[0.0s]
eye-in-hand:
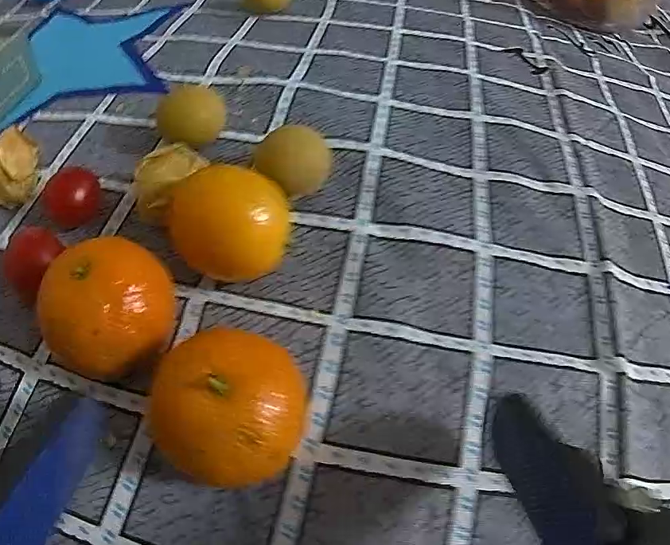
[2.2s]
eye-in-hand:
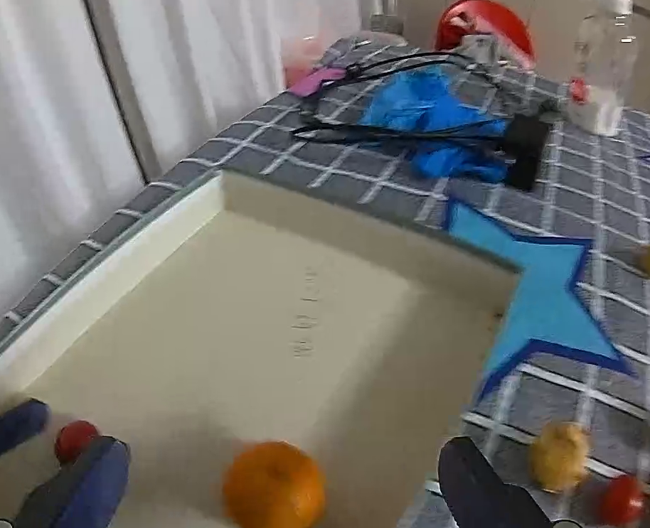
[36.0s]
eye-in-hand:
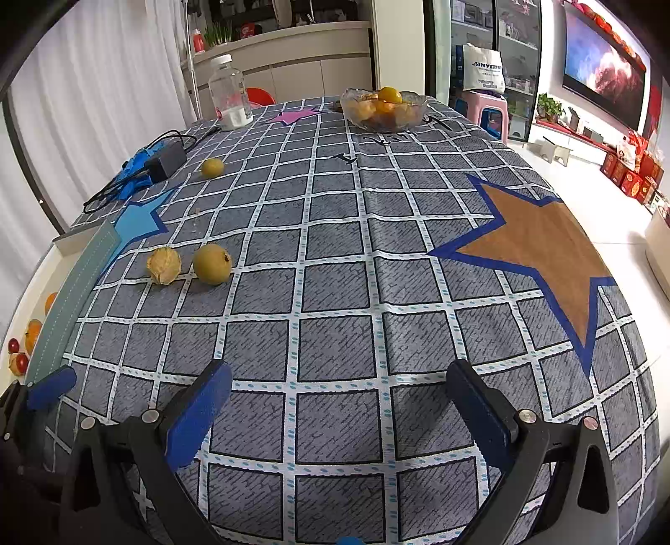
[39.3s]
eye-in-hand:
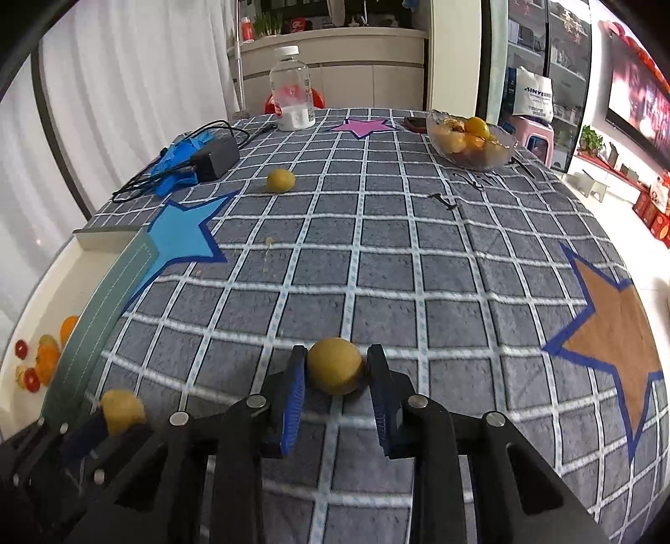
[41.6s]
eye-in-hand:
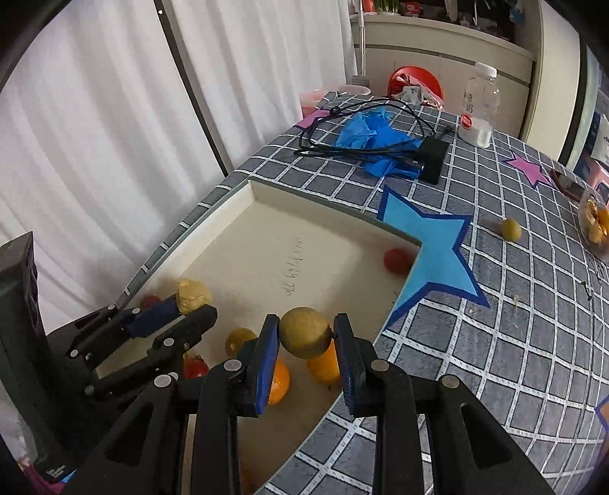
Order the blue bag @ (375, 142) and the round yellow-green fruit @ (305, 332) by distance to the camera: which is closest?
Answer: the round yellow-green fruit
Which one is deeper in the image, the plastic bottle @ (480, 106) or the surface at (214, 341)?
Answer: the plastic bottle @ (480, 106)
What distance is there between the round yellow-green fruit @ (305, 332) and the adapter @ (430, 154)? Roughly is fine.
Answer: 10 in
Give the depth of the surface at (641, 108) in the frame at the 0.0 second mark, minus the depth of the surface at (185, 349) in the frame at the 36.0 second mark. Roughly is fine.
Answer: 4 in
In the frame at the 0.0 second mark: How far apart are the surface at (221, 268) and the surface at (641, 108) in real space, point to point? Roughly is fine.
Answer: 10 in
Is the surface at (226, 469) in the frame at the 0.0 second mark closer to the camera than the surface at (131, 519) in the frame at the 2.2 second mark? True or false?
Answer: true
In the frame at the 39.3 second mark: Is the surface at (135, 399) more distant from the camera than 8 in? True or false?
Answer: false
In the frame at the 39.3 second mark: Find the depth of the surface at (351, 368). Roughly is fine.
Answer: 4 in
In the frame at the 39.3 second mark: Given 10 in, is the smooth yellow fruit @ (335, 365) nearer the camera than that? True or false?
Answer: true
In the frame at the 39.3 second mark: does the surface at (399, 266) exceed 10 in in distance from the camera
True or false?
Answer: false
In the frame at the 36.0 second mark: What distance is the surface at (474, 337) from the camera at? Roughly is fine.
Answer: 5 in
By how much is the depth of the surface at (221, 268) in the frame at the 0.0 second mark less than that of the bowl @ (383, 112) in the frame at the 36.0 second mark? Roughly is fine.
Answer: 6 in
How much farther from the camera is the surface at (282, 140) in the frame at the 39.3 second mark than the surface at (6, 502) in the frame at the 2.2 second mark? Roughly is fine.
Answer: 8 in
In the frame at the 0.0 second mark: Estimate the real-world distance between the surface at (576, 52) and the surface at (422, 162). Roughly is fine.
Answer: 7 in
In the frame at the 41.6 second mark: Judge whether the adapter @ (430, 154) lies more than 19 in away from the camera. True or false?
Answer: false
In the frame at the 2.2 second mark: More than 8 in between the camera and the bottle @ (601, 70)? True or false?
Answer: true
